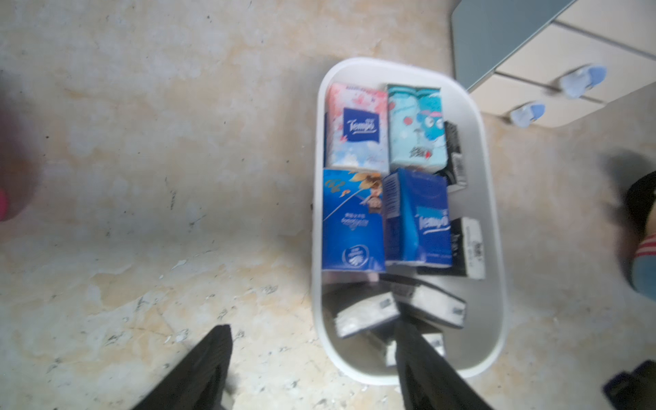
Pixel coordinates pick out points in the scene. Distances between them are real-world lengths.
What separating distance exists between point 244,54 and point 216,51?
0.03m

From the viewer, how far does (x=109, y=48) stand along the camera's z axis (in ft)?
0.73

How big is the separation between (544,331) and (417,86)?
0.991 feet

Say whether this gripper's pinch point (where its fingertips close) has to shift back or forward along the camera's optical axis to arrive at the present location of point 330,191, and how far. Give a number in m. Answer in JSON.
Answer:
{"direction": "forward", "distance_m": 0.082}

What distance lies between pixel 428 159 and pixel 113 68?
0.31 meters

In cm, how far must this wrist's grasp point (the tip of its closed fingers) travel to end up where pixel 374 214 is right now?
10.5

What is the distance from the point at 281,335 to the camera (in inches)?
8.11

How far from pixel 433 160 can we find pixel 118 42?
32.2 centimetres

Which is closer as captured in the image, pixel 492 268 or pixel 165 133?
pixel 492 268

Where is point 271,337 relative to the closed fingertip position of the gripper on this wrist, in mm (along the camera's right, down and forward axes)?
(-42, 59, 109)

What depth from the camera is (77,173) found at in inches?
7.73

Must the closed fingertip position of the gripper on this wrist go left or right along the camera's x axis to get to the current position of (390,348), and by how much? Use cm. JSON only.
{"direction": "right", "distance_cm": 4.8}

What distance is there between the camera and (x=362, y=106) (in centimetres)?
19.8

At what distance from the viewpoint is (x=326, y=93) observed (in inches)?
7.96

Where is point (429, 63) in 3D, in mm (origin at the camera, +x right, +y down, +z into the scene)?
(153, -184, 315)

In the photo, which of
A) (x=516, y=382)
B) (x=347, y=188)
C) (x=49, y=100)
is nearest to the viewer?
(x=347, y=188)

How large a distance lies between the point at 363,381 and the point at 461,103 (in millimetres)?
240

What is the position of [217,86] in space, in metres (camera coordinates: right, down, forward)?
(-0.105, -0.118, 0.240)

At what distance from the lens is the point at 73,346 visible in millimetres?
172

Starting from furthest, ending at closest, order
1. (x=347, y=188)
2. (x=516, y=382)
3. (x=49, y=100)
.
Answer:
(x=516, y=382) > (x=49, y=100) > (x=347, y=188)

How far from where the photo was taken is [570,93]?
247 mm

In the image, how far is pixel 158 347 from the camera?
7.25 inches

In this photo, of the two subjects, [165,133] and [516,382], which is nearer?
[165,133]

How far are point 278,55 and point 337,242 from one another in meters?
0.22

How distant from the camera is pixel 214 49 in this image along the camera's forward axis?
248 millimetres

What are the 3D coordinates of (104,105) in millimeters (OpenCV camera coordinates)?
(-198, -87, 212)

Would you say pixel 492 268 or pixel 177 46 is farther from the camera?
pixel 177 46
